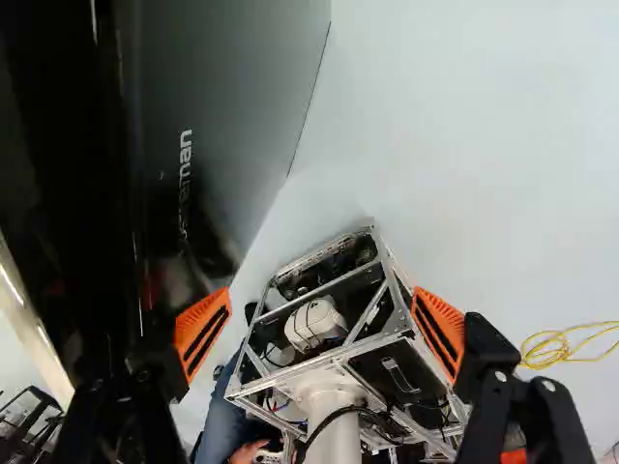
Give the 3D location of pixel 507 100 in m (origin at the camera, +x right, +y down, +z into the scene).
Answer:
(0.574, -0.437, 0.686)

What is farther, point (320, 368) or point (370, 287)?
point (370, 287)

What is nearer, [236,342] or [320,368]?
[320,368]

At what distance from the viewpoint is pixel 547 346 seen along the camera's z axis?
1.23 meters

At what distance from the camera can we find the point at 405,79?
671 mm

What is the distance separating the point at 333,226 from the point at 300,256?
210 millimetres

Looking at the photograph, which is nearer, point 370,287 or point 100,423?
point 100,423

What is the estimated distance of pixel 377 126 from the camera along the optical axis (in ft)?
2.42

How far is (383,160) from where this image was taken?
793 millimetres

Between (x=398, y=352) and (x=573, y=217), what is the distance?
0.94 m

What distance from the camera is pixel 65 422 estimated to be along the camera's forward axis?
8.2 centimetres

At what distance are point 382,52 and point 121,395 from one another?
0.85 meters

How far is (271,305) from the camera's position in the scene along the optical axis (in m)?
1.04

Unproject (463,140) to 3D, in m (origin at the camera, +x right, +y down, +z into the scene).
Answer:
(0.474, -0.336, 0.748)

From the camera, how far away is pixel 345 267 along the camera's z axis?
915mm

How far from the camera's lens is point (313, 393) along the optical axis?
1.845ft

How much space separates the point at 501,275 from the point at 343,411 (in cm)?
93.3
